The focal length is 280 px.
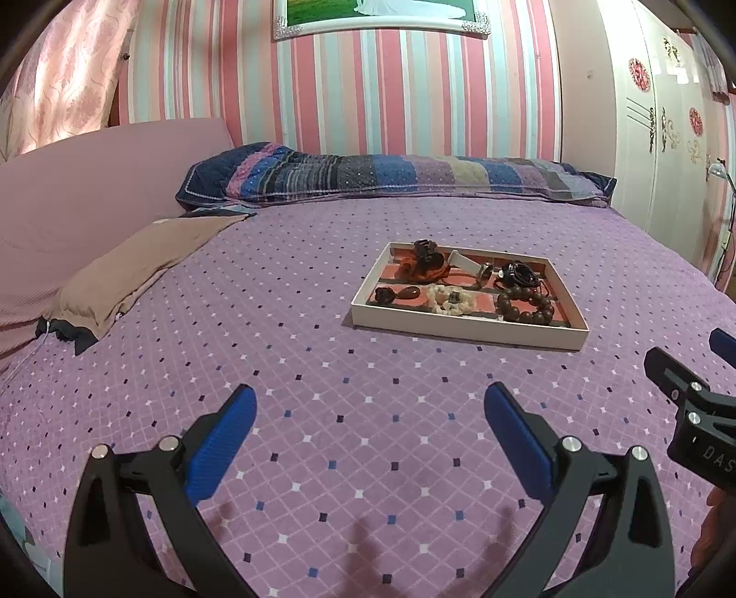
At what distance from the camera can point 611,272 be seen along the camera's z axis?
0.495 m

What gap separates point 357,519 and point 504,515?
0.384ft

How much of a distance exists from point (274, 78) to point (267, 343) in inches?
71.77

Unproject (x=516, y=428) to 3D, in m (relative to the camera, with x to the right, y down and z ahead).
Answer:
(0.050, 0.042, 0.079)

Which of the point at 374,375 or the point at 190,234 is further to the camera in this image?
the point at 190,234

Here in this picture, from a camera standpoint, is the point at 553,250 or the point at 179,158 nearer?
the point at 553,250

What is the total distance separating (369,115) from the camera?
4.811ft

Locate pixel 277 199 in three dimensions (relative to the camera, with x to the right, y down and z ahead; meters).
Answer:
(-0.387, -0.436, 1.109)

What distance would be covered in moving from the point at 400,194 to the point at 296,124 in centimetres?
99.7

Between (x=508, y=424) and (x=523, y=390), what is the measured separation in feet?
0.736

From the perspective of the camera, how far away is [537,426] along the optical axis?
74mm

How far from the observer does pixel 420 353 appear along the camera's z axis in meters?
0.334

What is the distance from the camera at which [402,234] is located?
0.688 m

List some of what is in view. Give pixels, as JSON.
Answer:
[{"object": "pink headboard", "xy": [92, 183]}]

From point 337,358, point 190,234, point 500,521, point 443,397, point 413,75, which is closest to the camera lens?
point 500,521

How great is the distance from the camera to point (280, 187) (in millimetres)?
1107

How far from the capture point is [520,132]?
1424 mm

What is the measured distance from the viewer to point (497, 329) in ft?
1.074
